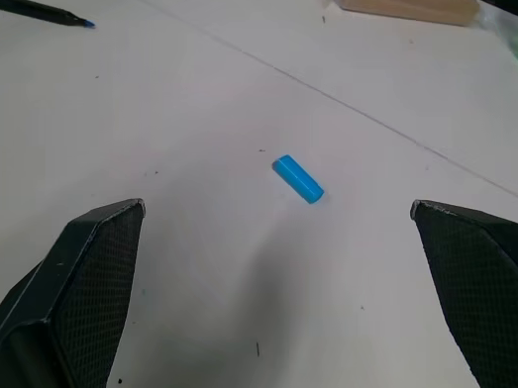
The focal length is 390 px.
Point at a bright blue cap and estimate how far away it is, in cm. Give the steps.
Pixel: (286, 166)
Endpoints: (278, 159), (318, 199)
Size in pixels = √((318 − 278)² + (199 − 159)²) = 57 px
Actual size ≈ 3.4 cm
Depth = focal length × actual size / size in pixels = 390 × 3.4 / 57 = 23.3 cm
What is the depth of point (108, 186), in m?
0.204
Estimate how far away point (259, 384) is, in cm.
15.4
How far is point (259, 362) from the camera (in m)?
0.159
